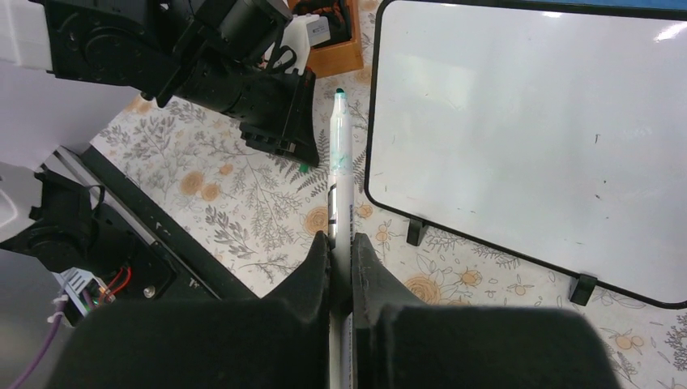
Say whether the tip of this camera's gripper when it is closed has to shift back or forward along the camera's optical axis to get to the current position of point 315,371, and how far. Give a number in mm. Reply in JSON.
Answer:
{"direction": "back", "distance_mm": 94}

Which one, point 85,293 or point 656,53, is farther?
point 85,293

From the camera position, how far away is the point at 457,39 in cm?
27.5

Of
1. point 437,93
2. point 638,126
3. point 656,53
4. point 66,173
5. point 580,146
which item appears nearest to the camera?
point 656,53

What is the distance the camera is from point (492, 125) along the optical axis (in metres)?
0.291

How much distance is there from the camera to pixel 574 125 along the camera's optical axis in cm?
25.9

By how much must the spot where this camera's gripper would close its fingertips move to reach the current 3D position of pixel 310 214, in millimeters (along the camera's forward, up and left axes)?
(289, -1, 44)

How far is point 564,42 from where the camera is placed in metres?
0.240

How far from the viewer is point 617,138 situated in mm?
248

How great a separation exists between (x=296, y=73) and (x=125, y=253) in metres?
0.323

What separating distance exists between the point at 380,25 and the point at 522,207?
20.2 centimetres

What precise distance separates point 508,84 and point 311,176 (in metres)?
0.265

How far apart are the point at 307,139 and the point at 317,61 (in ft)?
0.509

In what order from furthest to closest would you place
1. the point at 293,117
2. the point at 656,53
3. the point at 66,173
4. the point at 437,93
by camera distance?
the point at 66,173 → the point at 293,117 → the point at 437,93 → the point at 656,53

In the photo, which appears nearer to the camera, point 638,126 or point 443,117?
point 638,126

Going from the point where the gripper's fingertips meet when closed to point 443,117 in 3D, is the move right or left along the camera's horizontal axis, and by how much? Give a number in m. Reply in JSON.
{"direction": "right", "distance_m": 0.086}

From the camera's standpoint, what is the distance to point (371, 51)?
0.540 meters

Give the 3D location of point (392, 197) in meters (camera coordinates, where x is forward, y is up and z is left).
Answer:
(0.379, 0.001, -0.049)

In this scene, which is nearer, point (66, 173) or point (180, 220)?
point (180, 220)

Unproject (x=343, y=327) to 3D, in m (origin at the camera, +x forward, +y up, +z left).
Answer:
(0.111, -0.041, 0.001)

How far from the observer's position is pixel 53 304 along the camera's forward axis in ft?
1.554

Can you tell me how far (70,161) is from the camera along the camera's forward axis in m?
0.605

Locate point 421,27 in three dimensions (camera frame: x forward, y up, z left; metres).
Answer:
(0.286, 0.140, -0.061)

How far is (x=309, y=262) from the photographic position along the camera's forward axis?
4.27 inches

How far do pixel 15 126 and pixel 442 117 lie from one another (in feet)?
2.246

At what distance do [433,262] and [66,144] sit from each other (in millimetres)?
687

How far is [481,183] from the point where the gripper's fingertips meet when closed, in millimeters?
212
